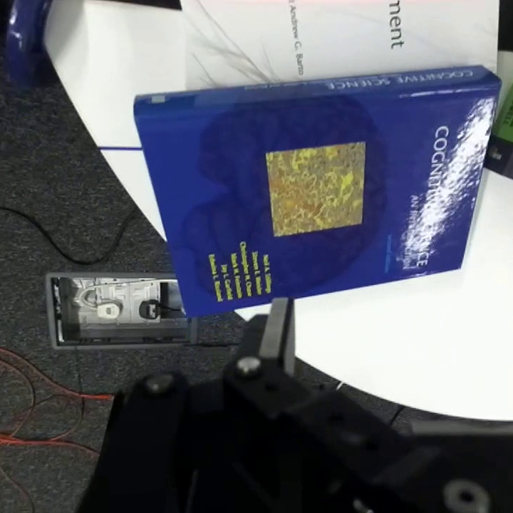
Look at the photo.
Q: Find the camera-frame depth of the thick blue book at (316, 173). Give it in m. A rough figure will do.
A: 0.36 m.
